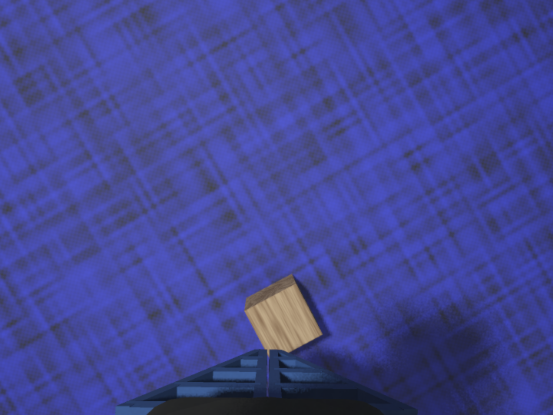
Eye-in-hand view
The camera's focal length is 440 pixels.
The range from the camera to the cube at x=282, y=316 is 23 cm.
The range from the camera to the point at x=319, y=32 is 25 cm.
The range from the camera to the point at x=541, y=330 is 26 cm.
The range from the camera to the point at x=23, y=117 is 25 cm.
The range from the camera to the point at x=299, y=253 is 26 cm.
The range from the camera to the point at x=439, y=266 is 26 cm.
